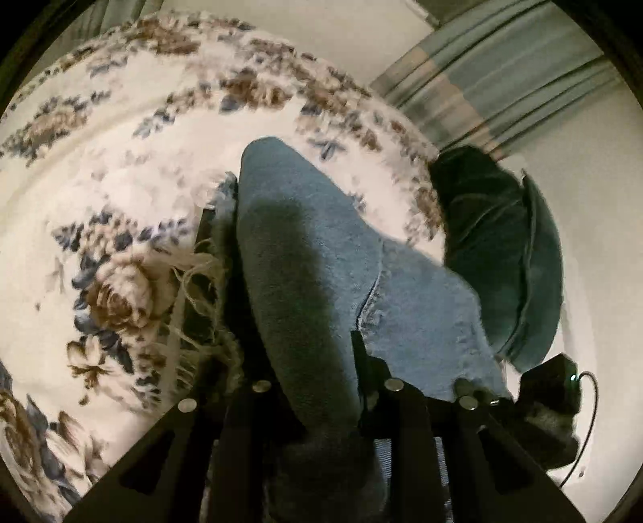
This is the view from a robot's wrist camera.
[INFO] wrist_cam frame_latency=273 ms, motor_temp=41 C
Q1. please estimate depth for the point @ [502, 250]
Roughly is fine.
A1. 469 mm

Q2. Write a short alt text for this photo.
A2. Robot gripper at denim on floral bedding

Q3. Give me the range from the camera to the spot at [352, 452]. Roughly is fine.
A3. 71 mm

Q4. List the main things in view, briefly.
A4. Gripper, blue denim, floral bedding, dark green fabric item, striped curtain

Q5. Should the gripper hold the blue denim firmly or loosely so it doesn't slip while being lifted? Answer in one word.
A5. Firmly

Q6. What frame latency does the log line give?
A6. The log line gives a frame latency of 273 ms.

